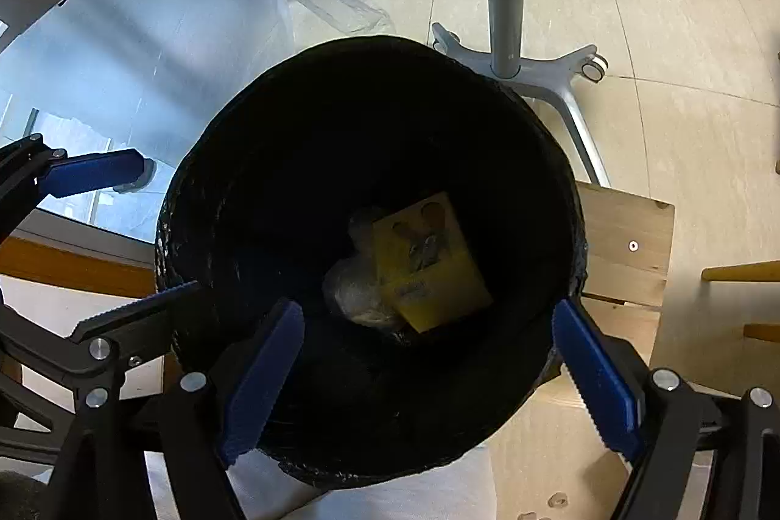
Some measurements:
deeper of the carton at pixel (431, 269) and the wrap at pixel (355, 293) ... The wrap.
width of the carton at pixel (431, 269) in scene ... 8 cm.
